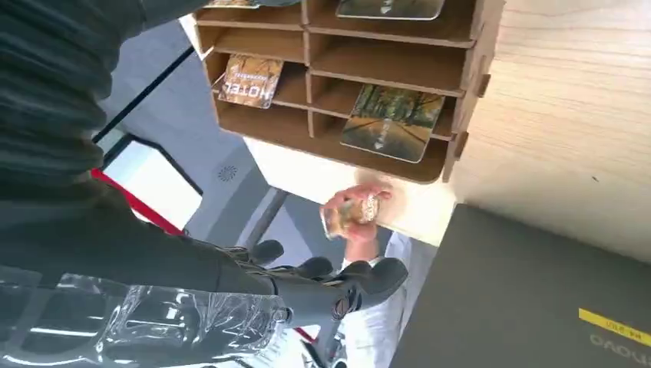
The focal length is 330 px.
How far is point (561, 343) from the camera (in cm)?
31.1
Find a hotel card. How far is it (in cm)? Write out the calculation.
Position in the image: (249, 79)
Edges: (245, 105), (255, 57)
Apparent size = √((255 − 245)² + (105 − 57)²) = 49 px
Physical size ≈ 3.7 cm
Distance = focal length × physical size ÷ apparent size = 330 × 3.7 ÷ 49 = 24.9 cm
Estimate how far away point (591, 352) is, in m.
0.303
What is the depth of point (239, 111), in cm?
27.4
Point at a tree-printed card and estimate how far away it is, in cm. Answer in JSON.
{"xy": [391, 120], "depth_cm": 19.9}
